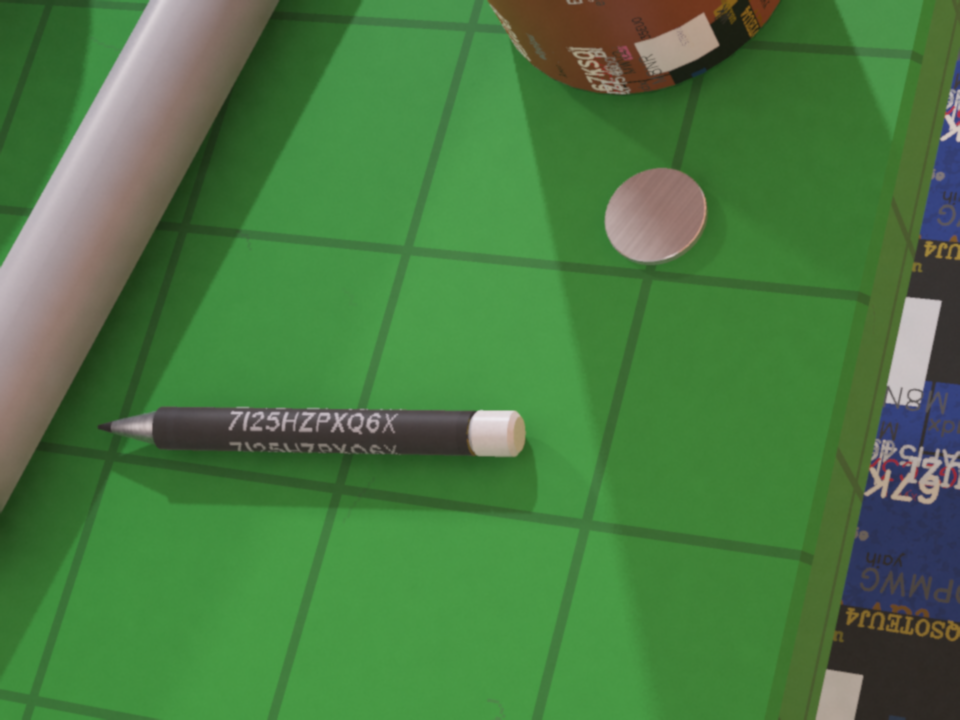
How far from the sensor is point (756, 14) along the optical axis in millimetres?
510

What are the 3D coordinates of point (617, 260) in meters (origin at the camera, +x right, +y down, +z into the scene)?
(0.028, -0.020, 0.509)

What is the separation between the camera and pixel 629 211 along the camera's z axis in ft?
1.68

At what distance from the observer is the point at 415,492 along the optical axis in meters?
0.50

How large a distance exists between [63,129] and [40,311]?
64 mm

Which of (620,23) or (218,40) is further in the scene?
(218,40)

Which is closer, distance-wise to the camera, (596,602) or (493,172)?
(596,602)

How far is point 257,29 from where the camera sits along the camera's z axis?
0.55 meters

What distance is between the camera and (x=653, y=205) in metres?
0.51

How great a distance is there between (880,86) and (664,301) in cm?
6.2

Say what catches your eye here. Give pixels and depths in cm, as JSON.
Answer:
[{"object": "coin", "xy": [656, 216], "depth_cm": 50.8}]

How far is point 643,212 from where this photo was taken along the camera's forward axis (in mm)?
509

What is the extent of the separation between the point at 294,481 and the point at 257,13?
0.11m

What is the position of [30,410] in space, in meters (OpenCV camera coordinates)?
(-0.093, 0.010, 0.521)

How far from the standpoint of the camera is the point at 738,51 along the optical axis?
51.5 cm

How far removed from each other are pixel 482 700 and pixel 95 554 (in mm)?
93

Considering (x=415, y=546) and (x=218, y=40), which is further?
(x=218, y=40)

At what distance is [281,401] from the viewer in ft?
1.71
